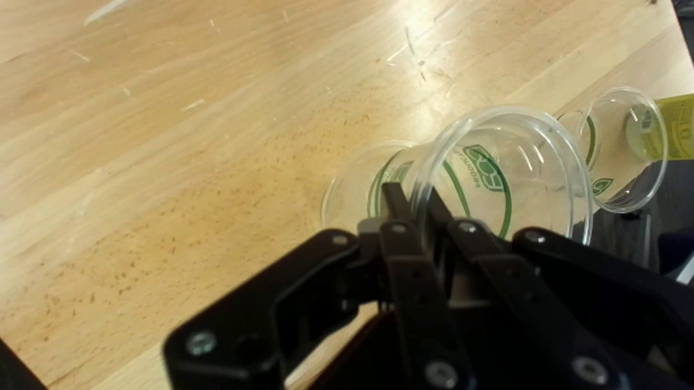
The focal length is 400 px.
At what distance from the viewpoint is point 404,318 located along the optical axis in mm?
80

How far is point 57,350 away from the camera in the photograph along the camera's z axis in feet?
0.910

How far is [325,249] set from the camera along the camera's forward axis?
0.114 m

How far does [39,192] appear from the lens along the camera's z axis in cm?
27.0

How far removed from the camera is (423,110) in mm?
363

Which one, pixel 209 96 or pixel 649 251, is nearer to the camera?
pixel 209 96

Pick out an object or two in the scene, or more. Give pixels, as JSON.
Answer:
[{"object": "receiving cup", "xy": [352, 187]}, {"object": "held cups", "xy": [510, 168]}]

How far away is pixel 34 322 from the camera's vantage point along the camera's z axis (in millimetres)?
272

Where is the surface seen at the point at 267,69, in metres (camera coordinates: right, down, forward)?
(-0.065, -0.101, 0.315)

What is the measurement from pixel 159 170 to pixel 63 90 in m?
0.080

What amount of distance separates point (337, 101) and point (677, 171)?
88.42 inches

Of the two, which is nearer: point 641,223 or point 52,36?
point 52,36

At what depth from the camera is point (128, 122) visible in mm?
285

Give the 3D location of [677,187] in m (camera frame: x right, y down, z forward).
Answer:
(1.589, -0.044, 1.925)

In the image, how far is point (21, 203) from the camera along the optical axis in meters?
0.267

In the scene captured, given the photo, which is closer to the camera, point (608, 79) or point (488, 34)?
point (488, 34)

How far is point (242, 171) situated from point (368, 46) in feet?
0.498

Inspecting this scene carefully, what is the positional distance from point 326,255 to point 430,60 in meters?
0.301
